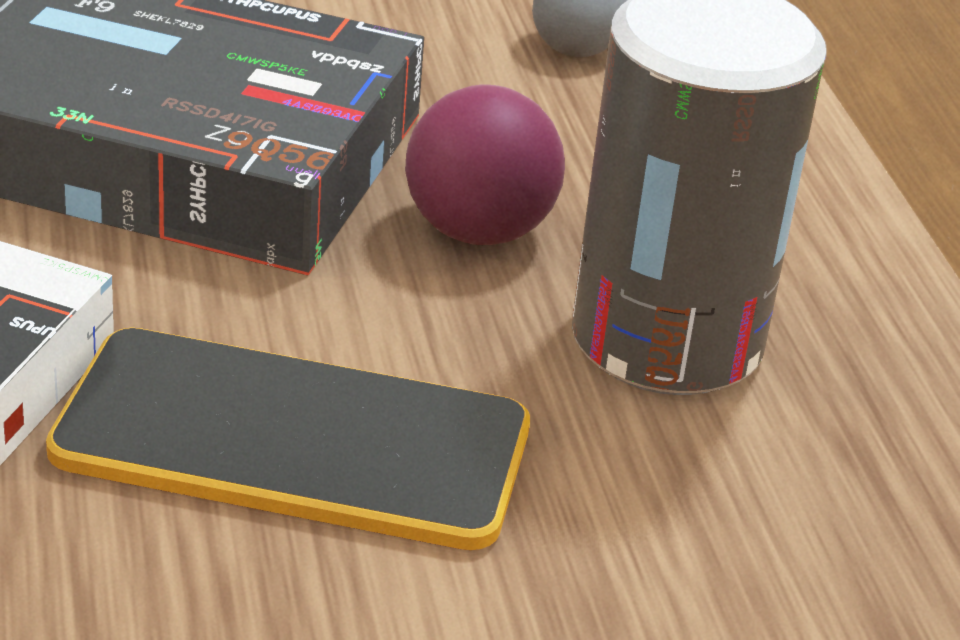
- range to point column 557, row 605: 583 millimetres
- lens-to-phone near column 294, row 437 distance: 621 millimetres
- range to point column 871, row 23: 2385 millimetres
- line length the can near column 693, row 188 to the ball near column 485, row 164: 99 millimetres
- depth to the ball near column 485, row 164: 690 millimetres
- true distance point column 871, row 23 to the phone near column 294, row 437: 1878 millimetres
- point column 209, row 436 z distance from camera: 618 millimetres
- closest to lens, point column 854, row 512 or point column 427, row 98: point column 854, row 512
